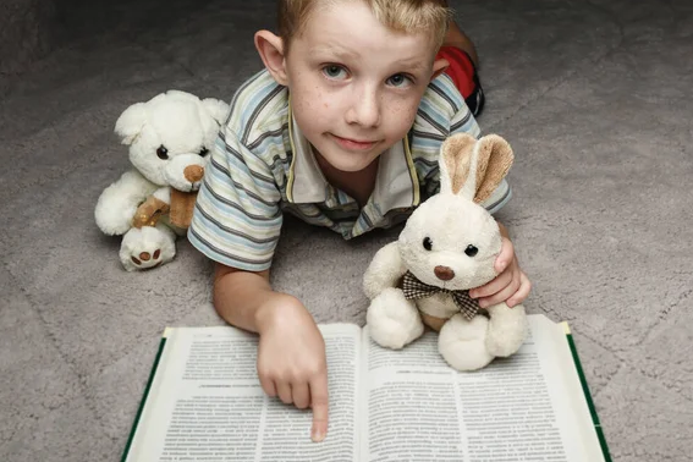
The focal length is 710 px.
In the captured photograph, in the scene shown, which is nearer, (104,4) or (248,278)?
(248,278)

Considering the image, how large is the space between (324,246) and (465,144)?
0.34 meters

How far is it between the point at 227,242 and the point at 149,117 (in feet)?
0.66

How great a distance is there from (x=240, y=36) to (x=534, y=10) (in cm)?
61

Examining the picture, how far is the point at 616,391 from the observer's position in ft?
2.48

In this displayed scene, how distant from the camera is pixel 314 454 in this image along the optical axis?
0.68 m

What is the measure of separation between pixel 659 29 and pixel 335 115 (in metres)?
0.98

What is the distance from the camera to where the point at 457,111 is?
0.86 metres

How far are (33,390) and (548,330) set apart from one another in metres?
0.57

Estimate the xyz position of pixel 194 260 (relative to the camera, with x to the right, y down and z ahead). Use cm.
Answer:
(-20, 4, 94)

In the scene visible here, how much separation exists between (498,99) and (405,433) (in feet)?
2.36

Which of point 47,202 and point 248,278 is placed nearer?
point 248,278

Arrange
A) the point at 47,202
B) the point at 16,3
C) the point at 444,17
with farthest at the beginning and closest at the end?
the point at 16,3 → the point at 47,202 → the point at 444,17

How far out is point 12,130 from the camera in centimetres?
120

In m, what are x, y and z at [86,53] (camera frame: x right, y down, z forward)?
(-0.51, -0.35, 1.40)

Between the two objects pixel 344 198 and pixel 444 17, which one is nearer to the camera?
pixel 444 17

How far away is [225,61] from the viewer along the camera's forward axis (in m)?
1.36

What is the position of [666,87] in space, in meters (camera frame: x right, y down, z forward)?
(0.56, -0.25, 1.24)

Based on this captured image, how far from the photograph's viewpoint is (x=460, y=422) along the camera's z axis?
2.29 ft

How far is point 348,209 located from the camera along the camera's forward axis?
926 millimetres

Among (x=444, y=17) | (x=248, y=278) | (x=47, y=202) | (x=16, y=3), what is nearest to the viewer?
(x=444, y=17)

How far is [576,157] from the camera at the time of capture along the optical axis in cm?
110

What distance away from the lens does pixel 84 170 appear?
1.10m
